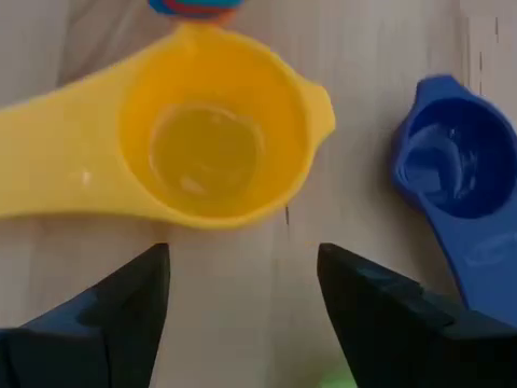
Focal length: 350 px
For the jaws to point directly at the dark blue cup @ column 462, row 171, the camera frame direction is up.
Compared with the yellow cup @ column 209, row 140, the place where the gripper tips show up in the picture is lower.
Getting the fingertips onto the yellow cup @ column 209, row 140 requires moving 1 cm to the left, 3 cm up and 4 cm forward.
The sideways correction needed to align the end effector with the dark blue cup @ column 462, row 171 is 10 cm to the right.
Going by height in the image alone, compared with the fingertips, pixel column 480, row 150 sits higher.
